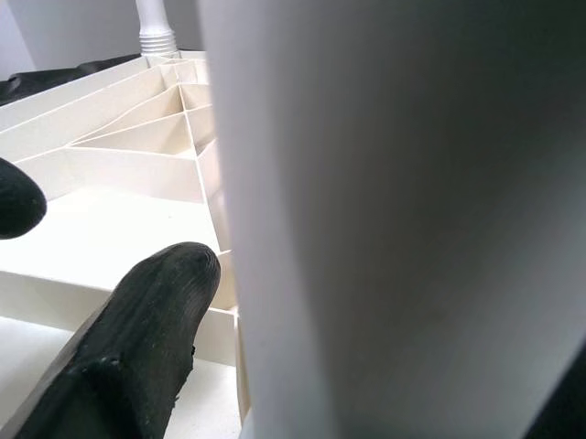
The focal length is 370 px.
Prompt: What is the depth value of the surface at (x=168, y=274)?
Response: 0.074 m

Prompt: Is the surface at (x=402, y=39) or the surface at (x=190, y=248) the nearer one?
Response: the surface at (x=402, y=39)

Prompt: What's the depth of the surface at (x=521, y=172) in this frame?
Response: 0.067 m

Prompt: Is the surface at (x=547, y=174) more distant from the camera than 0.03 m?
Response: yep

